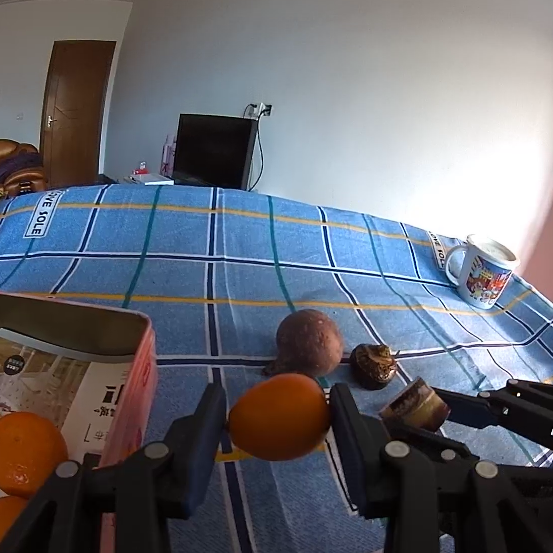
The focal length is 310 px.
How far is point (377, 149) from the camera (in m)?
1.156
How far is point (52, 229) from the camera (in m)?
0.296
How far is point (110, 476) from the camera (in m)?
0.067
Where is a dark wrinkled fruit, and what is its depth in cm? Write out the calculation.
Location: (309, 338)
Edge pixels: (276, 341), (344, 344)
Span in pixels = √((344 − 276)² + (344 − 341)²) = 68 px
True span ≈ 4.7 cm
Distance = focal length × true span ÷ span in pixels = 310 × 4.7 ÷ 68 = 21.4 cm
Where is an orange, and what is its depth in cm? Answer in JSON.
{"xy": [281, 418], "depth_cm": 10.6}
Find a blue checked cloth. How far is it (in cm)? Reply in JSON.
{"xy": [216, 265], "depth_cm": 33.5}
